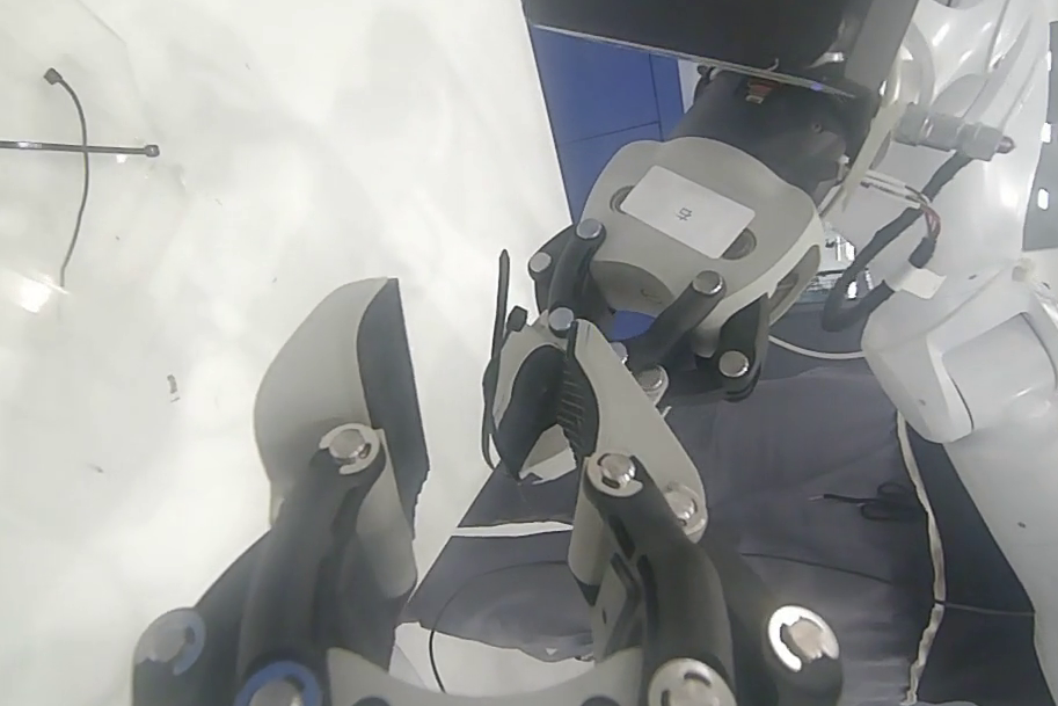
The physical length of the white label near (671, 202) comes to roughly 4 cm.
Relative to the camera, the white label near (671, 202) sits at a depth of 18 cm.
